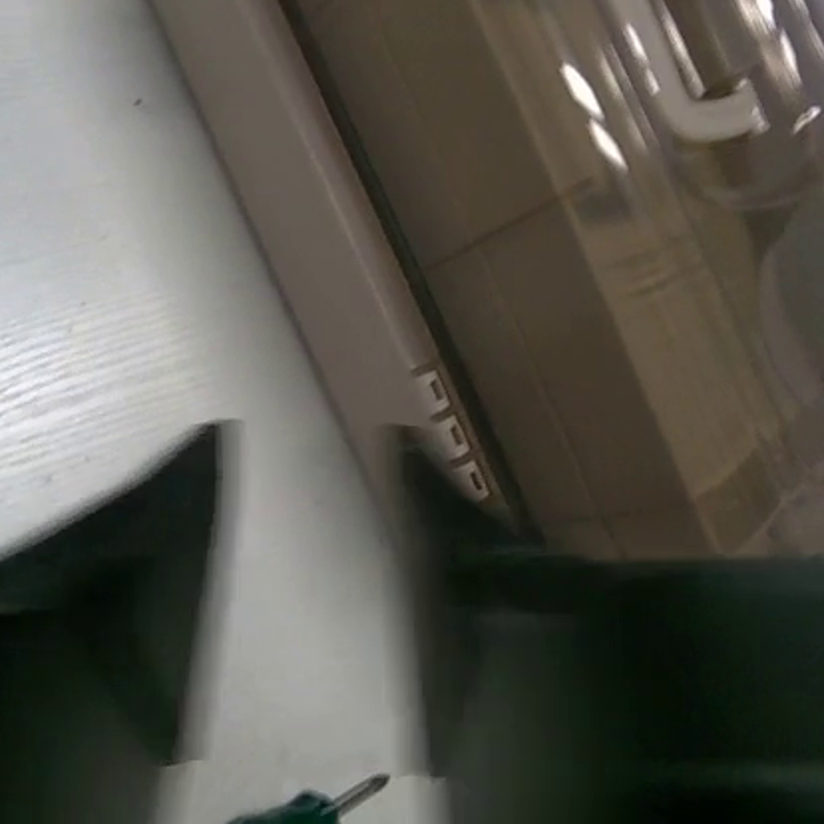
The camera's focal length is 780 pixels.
> In this wrist-cam shot, is the handle @ (733, 116) on the left or the right side of the fingers? Tell me briefly.
Relative to the end effector, the handle @ (733, 116) falls on the right.
> The handle @ (733, 116) is how far from the camera? Tell me briefly.
The range from the camera to the handle @ (733, 116) is 10.9 inches.
